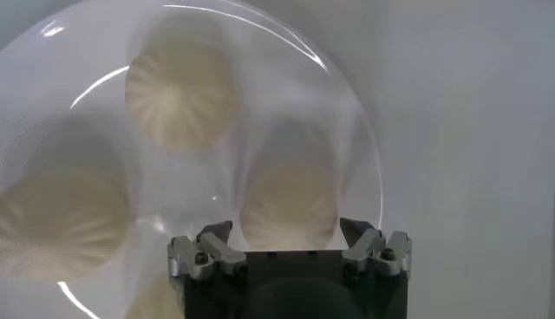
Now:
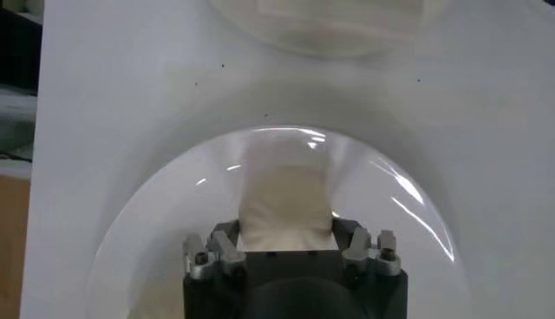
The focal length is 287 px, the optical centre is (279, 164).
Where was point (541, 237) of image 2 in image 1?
[462, 128]
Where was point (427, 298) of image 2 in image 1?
[348, 188]
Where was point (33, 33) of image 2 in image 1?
out of view
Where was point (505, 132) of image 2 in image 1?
[431, 18]
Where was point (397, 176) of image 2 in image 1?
[312, 54]
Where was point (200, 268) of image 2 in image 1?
on the gripper
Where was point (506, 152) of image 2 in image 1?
[432, 41]
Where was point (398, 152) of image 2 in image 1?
[319, 37]
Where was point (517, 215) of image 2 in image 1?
[440, 106]
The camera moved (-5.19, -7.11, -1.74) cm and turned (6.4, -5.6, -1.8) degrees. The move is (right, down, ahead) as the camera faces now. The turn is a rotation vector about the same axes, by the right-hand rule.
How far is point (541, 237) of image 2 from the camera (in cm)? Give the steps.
Same point in image 1: (462, 128)
Lens distortion: small
Corrected for the turn = (462, 128) rotated by (-6.4, 5.6, 1.8) degrees = (503, 165)
Parallax in y = 165 - 237 = -72 px
Pixels from centre = 165 - 164 = 1 px
Depth = (focal length * move down - pixels from centre * move ahead) / parallax = (287 * (-7.11) - 1 * (-1.74)) / (-72) = (-2040.57 - (-1.74)) / (-72) = -2038.83 / (-72) = 28.3 cm
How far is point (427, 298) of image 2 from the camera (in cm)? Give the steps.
Same point in image 1: (348, 188)
Lens distortion: small
Corrected for the turn = (348, 188) rotated by (-6.4, 5.6, 1.8) degrees = (379, 225)
Parallax in y = 225 - 298 = -73 px
Pixels from centre = 225 - 164 = 61 px
Depth = (focal length * move down - pixels from centre * move ahead) / parallax = (287 * (-7.11) - 61 * (-1.74)) / (-73) = (-2040.57 - (-106.14)) / (-73) = -1934.43 / (-73) = 26.5 cm
